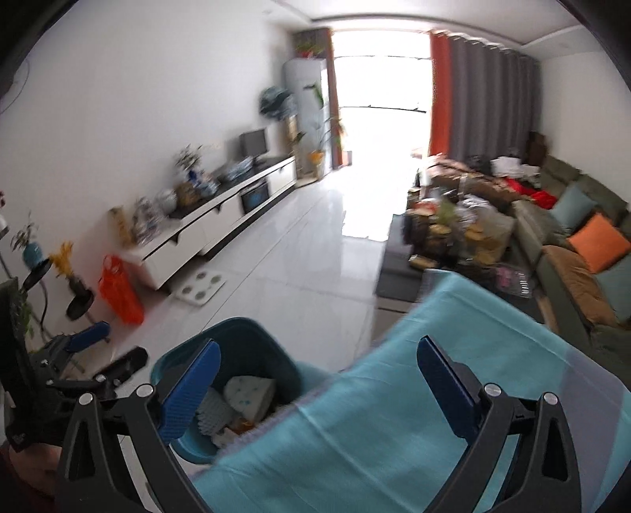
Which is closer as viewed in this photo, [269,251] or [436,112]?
[269,251]

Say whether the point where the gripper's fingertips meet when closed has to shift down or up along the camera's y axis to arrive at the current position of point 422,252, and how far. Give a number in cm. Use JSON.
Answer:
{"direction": "up", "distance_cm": 12.4}

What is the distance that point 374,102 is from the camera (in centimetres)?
342.9

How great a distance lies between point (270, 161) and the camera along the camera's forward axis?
8.189 feet

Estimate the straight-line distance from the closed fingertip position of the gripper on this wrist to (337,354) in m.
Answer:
0.992

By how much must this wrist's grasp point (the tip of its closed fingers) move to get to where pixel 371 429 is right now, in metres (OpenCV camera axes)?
(0.047, 0.103, 0.052)

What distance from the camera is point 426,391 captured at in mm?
204

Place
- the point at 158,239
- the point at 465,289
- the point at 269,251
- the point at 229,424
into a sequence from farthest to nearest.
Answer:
the point at 269,251, the point at 158,239, the point at 229,424, the point at 465,289

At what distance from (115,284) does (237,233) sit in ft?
3.794

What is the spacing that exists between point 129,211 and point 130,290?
0.558 metres

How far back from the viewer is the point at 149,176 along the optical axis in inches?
53.19

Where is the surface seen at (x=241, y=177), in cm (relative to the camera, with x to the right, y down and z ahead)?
(-70.4, -87.7, 201.8)

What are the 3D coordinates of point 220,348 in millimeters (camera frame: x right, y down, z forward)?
(-160, 123, 362)

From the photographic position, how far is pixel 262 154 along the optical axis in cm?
249.6

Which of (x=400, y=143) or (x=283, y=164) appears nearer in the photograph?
(x=283, y=164)

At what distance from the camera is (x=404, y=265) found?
881 millimetres

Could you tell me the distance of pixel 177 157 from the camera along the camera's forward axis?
153.9 cm

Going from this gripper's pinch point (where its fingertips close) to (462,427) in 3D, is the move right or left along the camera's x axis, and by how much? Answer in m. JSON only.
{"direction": "right", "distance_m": 0.048}

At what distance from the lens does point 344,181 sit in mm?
3044

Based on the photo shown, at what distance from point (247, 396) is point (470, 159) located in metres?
3.112

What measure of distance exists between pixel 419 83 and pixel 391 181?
7.116 ft

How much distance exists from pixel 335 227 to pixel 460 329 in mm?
1843

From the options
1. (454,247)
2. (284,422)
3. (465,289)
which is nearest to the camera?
(284,422)

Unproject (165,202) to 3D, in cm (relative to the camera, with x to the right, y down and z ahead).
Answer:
(-107.9, -50.1, 141.2)

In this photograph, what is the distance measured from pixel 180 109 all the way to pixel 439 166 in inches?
98.98

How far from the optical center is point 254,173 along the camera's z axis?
2089 mm

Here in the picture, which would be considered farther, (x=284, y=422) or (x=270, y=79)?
(x=270, y=79)
